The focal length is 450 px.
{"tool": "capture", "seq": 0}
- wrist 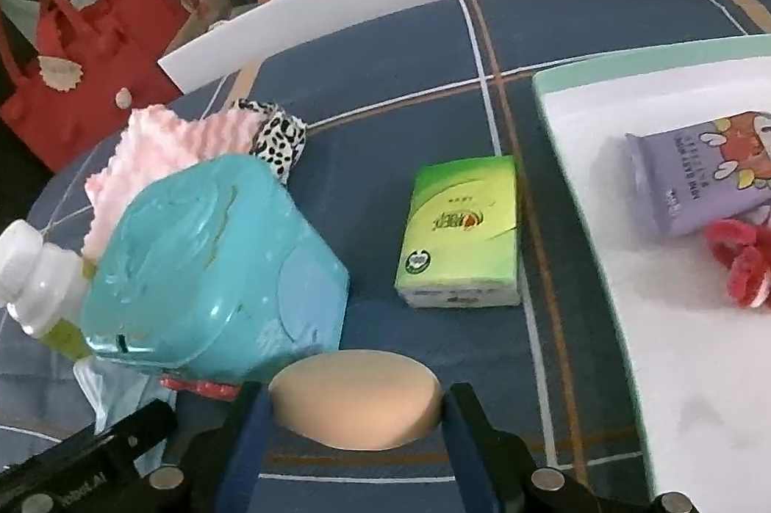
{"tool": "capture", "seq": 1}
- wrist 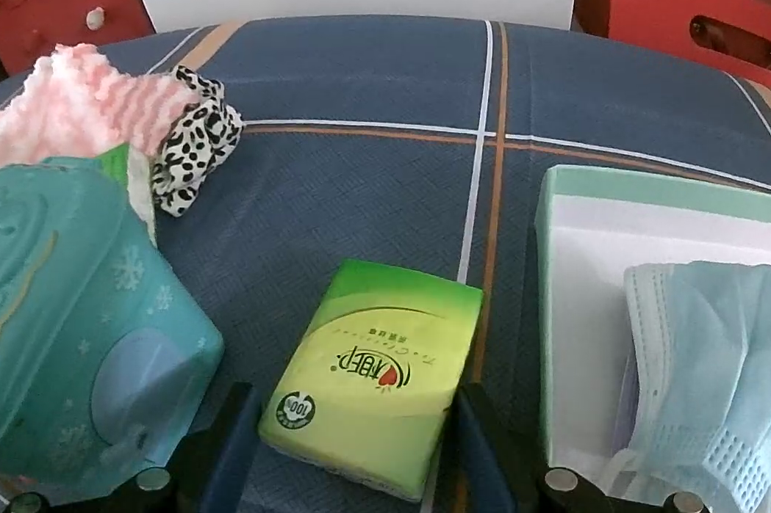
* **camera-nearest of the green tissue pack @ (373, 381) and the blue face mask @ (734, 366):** the blue face mask
